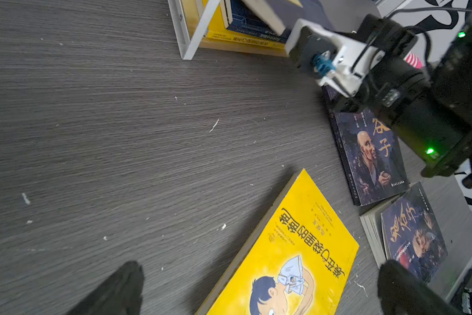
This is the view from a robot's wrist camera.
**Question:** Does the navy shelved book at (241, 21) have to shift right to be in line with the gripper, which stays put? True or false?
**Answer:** True

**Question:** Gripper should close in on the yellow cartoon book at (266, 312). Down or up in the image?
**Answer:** Down

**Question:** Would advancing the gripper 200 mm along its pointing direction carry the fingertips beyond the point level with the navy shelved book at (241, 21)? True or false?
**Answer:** False

